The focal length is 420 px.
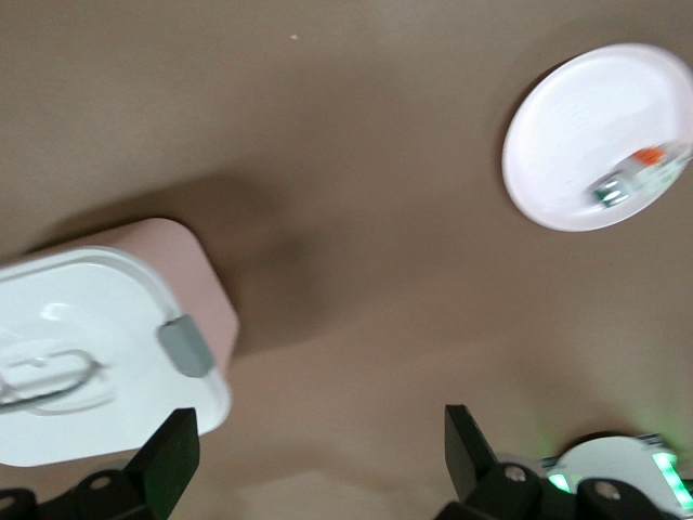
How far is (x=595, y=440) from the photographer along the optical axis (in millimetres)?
636

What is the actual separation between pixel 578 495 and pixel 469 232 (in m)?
0.414

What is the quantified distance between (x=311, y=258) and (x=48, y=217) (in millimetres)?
326

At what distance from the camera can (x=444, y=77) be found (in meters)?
0.415

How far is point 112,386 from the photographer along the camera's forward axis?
424 mm

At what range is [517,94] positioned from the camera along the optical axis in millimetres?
419

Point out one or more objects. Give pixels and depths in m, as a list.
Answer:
- pink plate (573, 119): 0.424 m

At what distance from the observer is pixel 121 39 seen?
413 millimetres

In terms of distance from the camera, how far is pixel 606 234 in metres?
0.485

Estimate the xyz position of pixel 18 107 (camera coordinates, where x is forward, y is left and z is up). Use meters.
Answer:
(0.448, 0.356, 0.166)

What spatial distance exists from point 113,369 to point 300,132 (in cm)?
30.8

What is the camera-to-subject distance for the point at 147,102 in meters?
0.441

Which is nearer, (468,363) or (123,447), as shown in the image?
(123,447)

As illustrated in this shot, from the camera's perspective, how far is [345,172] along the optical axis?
467 mm

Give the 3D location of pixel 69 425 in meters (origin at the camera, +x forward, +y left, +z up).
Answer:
(0.456, 0.307, -0.180)

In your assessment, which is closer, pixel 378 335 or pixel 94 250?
pixel 94 250

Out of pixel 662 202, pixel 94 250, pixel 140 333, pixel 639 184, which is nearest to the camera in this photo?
pixel 94 250

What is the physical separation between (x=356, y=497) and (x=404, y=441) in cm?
17.2
